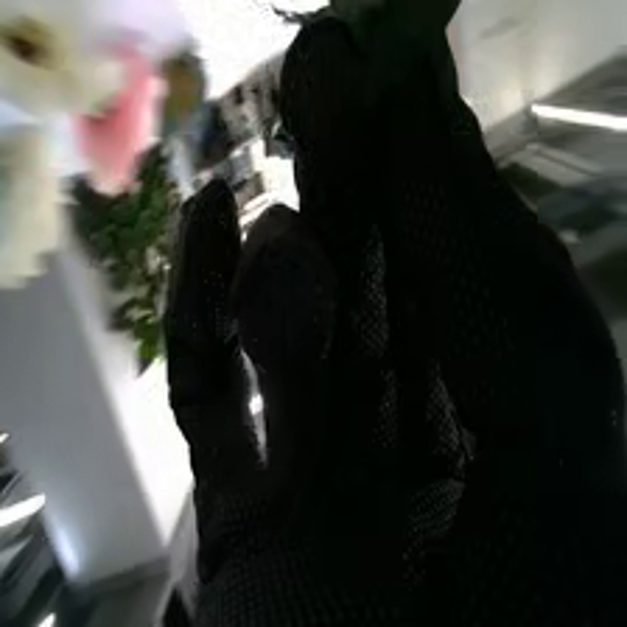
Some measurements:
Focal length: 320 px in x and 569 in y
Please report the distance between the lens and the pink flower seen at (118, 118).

The pink flower seen at (118, 118) sits about 17.4 cm away.

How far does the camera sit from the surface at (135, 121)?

Around 17.7 cm.

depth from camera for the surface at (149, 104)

I'd estimate 18.2 cm.

